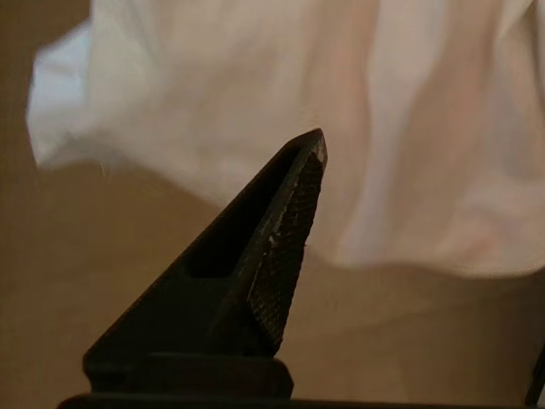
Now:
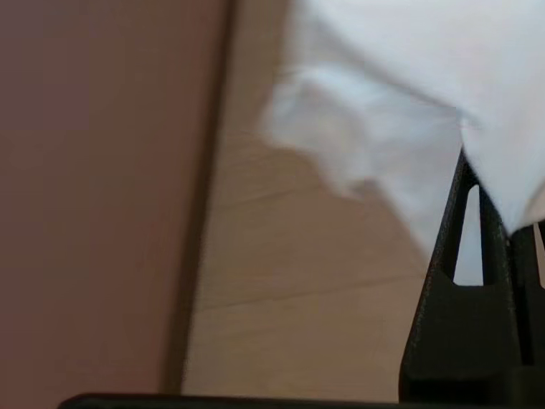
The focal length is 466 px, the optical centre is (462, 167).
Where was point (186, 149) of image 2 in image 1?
out of view
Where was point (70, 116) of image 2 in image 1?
out of view
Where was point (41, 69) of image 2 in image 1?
out of view
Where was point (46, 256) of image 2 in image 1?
out of view
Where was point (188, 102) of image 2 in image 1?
out of view
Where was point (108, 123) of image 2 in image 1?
out of view
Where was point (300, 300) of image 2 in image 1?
[128, 269]
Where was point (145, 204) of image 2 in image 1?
out of view
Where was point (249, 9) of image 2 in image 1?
out of view
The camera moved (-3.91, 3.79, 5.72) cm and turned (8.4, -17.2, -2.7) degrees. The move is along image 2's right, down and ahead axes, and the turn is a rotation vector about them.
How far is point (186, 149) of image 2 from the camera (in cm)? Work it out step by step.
Match in image 1: out of view, so can't triangulate
Depth by eye: about 91.4 cm
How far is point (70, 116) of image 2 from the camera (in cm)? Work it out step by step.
Match in image 1: out of view, so can't triangulate
Depth by eye: about 71.0 cm
